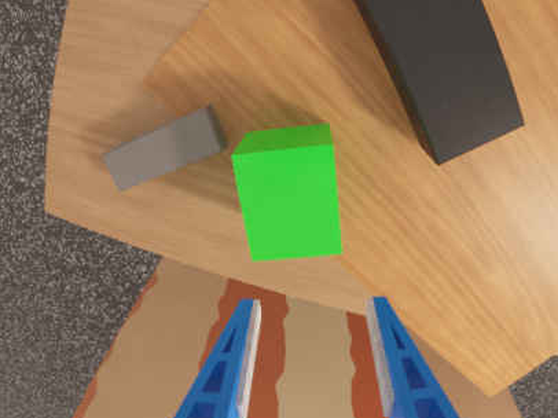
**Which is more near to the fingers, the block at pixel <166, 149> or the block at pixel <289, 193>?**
the block at pixel <289, 193>

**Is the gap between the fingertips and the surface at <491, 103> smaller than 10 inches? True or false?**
true

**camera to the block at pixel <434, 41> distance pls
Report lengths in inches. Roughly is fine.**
6 inches

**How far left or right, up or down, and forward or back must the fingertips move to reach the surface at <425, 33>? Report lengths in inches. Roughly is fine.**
right: 2 inches, up: 3 inches, forward: 3 inches

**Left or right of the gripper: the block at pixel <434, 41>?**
right

